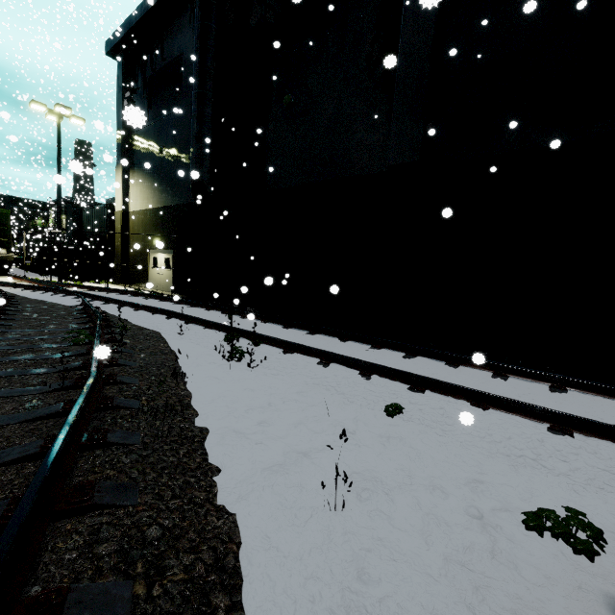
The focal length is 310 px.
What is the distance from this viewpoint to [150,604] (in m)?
1.49

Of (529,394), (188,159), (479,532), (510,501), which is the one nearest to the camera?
(479,532)

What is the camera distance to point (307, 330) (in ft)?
28.3

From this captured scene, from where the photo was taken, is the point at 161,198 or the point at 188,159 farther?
the point at 161,198

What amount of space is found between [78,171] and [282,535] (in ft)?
15.0

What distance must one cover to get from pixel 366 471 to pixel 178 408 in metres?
2.25

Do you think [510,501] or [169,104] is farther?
[169,104]

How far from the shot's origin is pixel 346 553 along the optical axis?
1.93 meters

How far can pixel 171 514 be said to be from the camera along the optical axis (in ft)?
6.75

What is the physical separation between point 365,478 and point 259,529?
1.03 meters

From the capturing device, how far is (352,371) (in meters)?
5.27

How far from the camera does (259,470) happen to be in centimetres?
268

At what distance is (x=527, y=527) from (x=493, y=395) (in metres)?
2.17

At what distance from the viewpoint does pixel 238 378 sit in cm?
490

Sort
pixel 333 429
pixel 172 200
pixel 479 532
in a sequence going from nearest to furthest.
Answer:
1. pixel 479 532
2. pixel 333 429
3. pixel 172 200

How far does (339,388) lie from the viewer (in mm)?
4688

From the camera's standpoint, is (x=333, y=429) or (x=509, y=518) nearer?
(x=509, y=518)

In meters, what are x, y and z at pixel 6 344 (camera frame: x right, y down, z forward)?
(-5.28, 0.65, 5.39)

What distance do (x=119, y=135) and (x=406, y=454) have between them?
2538 centimetres

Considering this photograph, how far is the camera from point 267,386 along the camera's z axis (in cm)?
464

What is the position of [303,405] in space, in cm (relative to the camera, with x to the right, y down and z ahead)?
(-6, 130, 409)

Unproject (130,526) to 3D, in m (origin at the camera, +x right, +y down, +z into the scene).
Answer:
(-1.10, 1.35, 1.90)

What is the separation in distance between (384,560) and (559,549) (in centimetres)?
125
